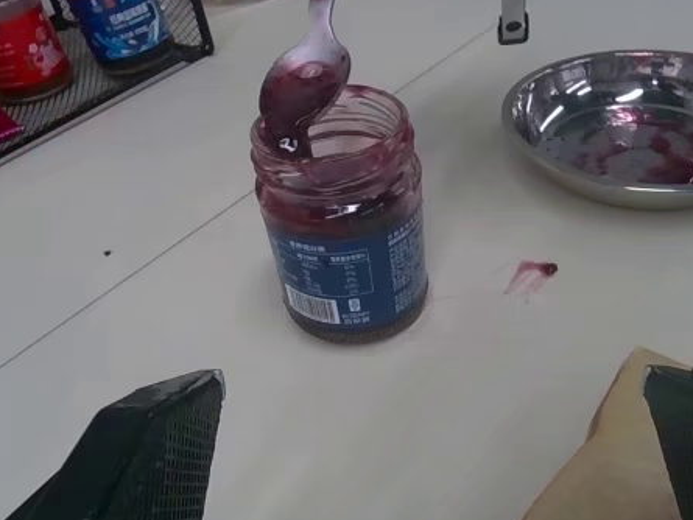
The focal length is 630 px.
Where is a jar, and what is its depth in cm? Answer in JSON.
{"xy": [341, 207], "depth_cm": 20.1}
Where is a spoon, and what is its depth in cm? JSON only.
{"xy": [302, 83], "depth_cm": 19.1}
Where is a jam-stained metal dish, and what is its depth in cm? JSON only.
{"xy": [650, 130], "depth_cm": 32.3}
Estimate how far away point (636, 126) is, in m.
0.327
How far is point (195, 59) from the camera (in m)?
0.460
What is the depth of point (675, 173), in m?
0.297
